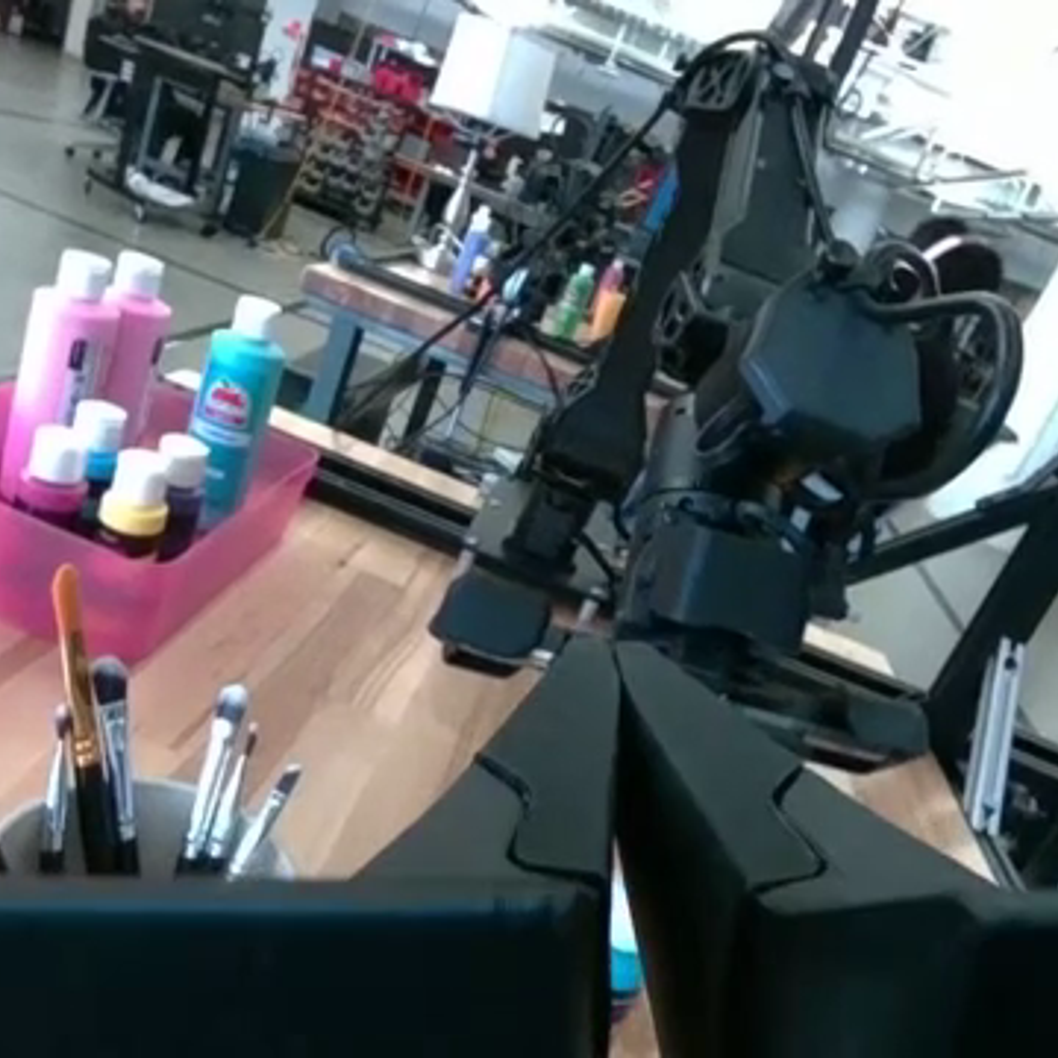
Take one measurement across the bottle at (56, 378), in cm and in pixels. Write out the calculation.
Actual span: about 4.5 cm
Opposite edges: (20, 370), (94, 387)
Apparent span = sqrt((94 - 20)^2 + (387 - 370)^2) = 76 px
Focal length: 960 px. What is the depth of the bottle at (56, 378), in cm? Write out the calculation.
Depth = focal length * actual span / apparent span = 960 * 4.5 / 76 = 56.8 cm
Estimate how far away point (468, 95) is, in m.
2.319
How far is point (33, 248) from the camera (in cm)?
420.6
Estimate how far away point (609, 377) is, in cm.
71.2
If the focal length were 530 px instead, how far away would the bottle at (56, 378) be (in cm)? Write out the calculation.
Depth = focal length * actual span / apparent span = 530 * 4.5 / 76 = 31.4 cm
